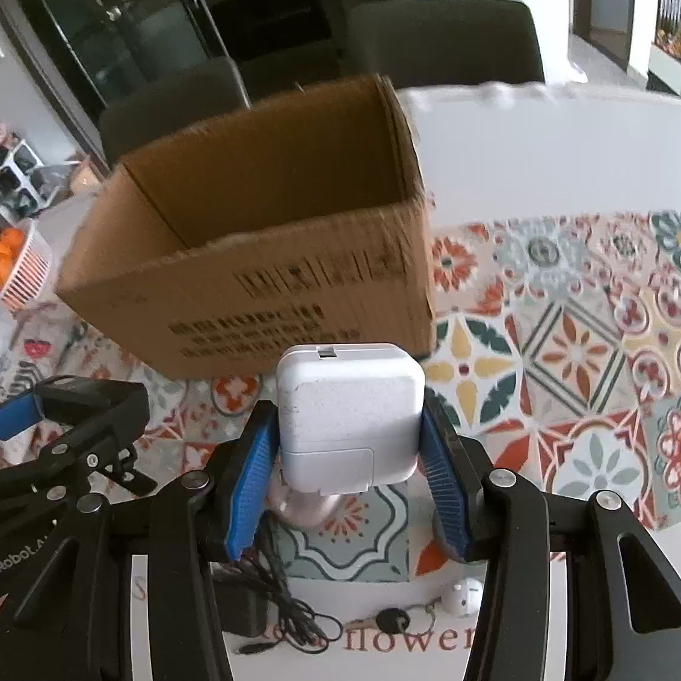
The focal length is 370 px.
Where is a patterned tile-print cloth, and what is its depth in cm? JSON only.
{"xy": [646, 356], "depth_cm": 22.2}
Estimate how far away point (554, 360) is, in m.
0.245
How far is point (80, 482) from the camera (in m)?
0.095
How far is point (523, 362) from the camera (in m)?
0.251
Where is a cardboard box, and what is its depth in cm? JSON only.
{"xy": [288, 180], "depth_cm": 29.2}
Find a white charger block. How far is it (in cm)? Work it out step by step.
Pixel: (348, 402)
Edge pixels: (279, 420), (420, 417)
Span in pixels = √((420 - 279)² + (420 - 417)²) = 141 px
True span ≈ 4.1 cm
Depth = focal length · true span / span in pixels = 370 · 4.1 / 141 = 10.8 cm
